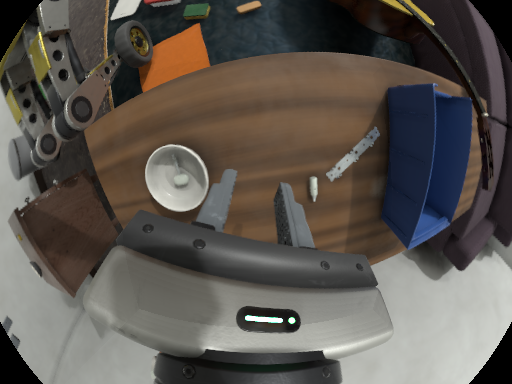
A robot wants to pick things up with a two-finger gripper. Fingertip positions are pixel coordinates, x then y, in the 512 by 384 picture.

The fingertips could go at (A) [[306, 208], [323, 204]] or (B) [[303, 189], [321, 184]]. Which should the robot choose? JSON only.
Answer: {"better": "B", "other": "misses"}

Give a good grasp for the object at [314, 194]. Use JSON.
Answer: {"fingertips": [[302, 190], [323, 186]]}

